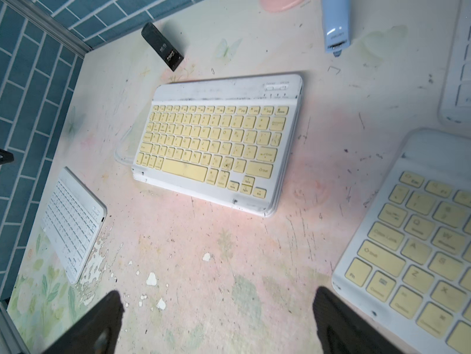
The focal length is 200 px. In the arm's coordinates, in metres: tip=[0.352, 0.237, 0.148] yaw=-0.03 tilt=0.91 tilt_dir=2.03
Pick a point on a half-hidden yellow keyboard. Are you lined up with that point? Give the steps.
Half-hidden yellow keyboard: pixel (421, 263)
Spot straight below the gripper: (281, 272)
Error right in the image: about 0.107 m
Error up in the image: about 0.012 m
Image right, in the arm's axes = (cos(yaw), sin(yaw)) = (cos(-0.03), sin(-0.03)) = (1.000, -0.030)
Image up, in the arm's axes = (-sin(yaw), cos(yaw)) = (0.030, 1.000)
Move = error right * image right + error up * image up = 0.107 * (1.000, -0.030) + 0.012 * (0.030, 1.000) = (0.107, 0.009) m
Target = tip + move = (0.352, 0.237) + (0.107, 0.009) = (0.459, 0.246) m
Distance to move = sqrt(0.107^2 + 0.009^2) = 0.107 m
Lined up (within 0.02 m)? 0.107 >= 0.02, so no
